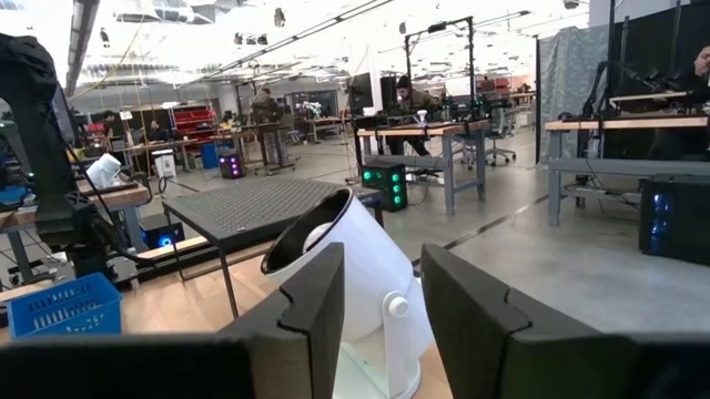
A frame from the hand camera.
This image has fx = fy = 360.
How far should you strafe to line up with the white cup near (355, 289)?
Left 0.9cm

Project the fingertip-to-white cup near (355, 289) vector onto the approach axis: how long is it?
15.0cm

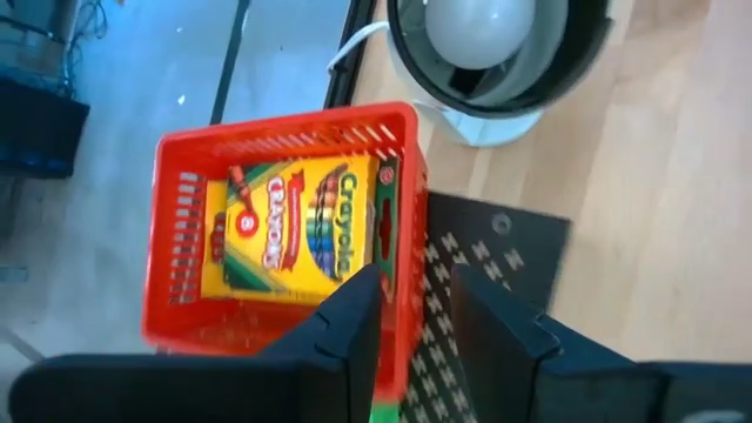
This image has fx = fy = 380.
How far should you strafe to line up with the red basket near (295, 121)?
Left 4.9cm

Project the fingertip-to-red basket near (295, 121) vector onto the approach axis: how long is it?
8.2cm

